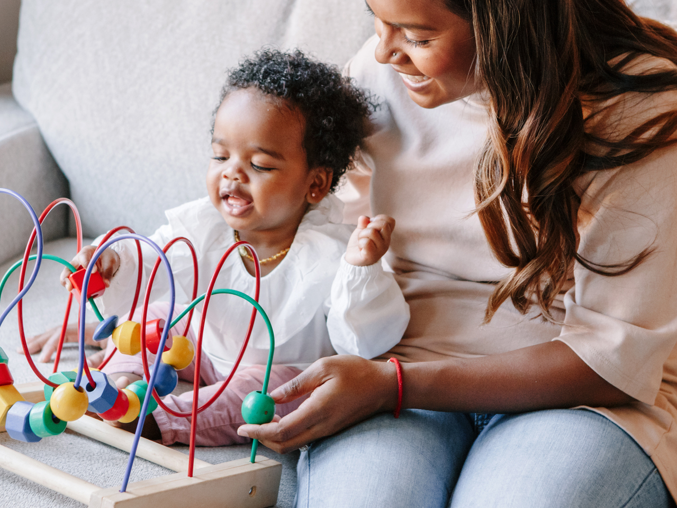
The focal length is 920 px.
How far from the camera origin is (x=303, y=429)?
1.01 m

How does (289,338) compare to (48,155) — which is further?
(48,155)

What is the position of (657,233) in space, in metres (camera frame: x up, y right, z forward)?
(0.02, 0.33, 0.99)

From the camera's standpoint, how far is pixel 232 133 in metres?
1.17

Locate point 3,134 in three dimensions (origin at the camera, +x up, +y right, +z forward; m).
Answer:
(0.20, -0.57, 1.53)

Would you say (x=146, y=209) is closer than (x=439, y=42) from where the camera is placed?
No

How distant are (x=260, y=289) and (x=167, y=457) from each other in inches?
10.1

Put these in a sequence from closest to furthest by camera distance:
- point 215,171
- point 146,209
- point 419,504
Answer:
point 419,504, point 215,171, point 146,209

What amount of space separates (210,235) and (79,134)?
467 millimetres

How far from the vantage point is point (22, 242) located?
5.24ft

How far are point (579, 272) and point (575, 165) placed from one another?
0.12 m

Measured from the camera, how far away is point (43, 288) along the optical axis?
149 cm

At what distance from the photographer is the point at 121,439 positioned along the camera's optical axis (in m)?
1.07

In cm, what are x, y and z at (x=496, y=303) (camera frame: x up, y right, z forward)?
(-5, 17, 104)

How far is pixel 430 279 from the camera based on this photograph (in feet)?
3.85

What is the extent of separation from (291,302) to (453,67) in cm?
37

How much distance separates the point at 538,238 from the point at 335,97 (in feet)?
1.10

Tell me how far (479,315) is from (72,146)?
2.67ft

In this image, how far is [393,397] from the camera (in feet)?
3.43

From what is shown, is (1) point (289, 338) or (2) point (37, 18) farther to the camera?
(2) point (37, 18)

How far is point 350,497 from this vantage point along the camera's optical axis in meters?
0.95

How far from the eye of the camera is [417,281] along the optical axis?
118 cm

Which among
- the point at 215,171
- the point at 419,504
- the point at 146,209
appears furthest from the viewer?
the point at 146,209
